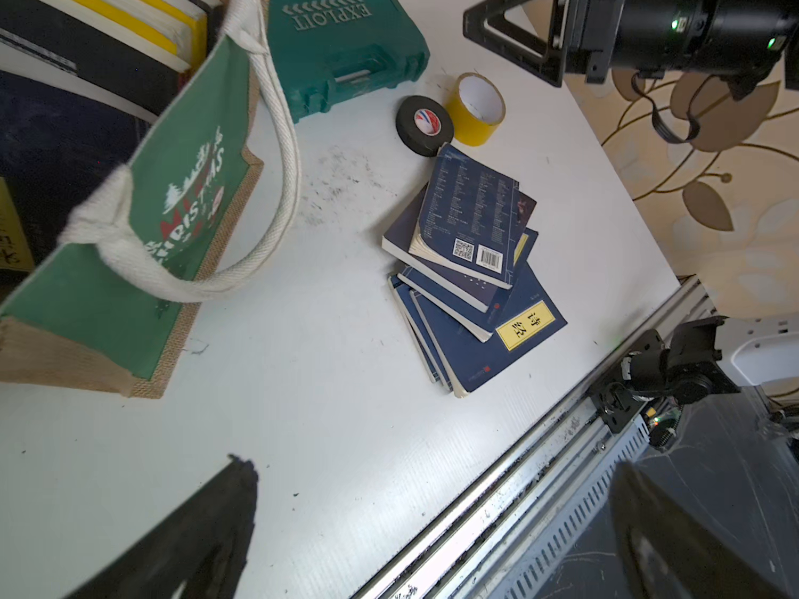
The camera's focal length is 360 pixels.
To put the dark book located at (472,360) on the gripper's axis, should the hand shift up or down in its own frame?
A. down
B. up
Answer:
A
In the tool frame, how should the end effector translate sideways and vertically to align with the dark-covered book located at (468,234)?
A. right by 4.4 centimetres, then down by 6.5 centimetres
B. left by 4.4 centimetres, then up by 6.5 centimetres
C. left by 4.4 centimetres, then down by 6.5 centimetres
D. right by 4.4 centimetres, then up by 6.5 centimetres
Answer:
A
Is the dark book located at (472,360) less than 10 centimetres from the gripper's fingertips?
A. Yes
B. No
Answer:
B
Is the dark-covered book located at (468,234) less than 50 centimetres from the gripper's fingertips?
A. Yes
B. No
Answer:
A
